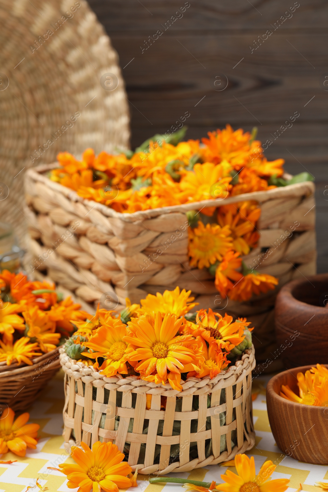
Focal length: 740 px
The round wicker basket near (x=161, y=424) vs the woven basket rim near (x=159, y=211): is the first one nearer the camera? Answer in JSON.
Answer:
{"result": true}
Camera distance of the wicker basket near (x=169, y=238)? Use cm. Answer in JSON.
Answer:
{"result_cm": 68.1}
Compute the depth of the green leaf near (x=162, y=139) in camera coordinates. Use cm. Answer in JSON.
Answer:
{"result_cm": 81.5}
What's the z-distance of the orange calendula flower near (x=159, y=348) from the camera? Use cm. Answer in JSON.
Answer:
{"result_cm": 57.7}
Answer this for the image: point (x=249, y=235) closer to the camera than the flower stem near (x=179, y=481)? Answer in JSON.
Answer:
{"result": false}
Okay, how far behind point (x=169, y=283) does point (x=137, y=122) sit? Use cm. Answer in JSON.
Answer:
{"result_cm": 35.3}
how far away is point (x=185, y=89) from the camera in this shot
Use cm. Answer in JSON.
Answer:
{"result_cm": 102.5}
If you measured straight from the green leaf near (x=162, y=139) to the flower stem near (x=179, y=481) with a ruler, what would you get? Use cm. Answer in JSON.
Answer:
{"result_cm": 38.3}
